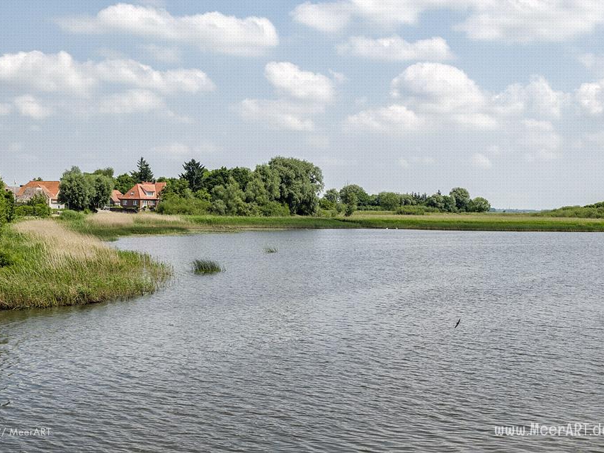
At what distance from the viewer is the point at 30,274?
22.9 metres

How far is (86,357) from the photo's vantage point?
15.8 metres

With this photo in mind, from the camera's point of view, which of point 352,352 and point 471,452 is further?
point 352,352

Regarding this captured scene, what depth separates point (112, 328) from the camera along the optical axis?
19.2 m

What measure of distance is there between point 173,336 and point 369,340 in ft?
20.0

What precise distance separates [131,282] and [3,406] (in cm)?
1383

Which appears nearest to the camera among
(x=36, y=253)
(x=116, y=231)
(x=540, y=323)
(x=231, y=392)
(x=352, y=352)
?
(x=231, y=392)

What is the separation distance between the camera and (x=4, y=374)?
558 inches

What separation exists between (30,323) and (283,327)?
8452 mm

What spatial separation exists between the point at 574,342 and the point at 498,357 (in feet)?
10.4

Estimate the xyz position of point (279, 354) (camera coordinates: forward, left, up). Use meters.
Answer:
(16.49, 0.63, -3.56)

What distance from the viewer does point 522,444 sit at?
1044cm

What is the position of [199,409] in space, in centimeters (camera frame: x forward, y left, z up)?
(1215, 211, -376)

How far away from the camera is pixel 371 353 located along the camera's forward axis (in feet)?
54.2

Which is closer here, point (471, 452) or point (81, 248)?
point (471, 452)

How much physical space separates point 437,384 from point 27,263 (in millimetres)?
17435

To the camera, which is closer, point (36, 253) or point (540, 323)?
point (540, 323)

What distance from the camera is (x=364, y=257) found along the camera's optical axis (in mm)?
46223

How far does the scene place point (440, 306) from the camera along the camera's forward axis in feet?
81.1

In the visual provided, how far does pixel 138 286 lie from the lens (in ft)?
85.2

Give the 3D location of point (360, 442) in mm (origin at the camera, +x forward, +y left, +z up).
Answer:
(10513, -1025, -3826)

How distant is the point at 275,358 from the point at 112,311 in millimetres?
8717

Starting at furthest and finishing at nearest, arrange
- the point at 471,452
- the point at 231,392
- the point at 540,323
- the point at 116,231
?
the point at 116,231, the point at 540,323, the point at 231,392, the point at 471,452
